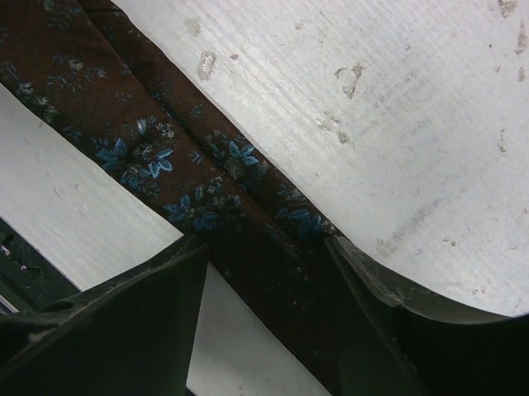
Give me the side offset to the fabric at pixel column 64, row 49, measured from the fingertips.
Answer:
7.2 cm to the left.
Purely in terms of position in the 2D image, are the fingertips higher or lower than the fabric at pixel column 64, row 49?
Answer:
Lower.
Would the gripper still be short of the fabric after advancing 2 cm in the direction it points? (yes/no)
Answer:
yes
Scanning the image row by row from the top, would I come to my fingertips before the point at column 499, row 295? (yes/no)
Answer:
Yes.
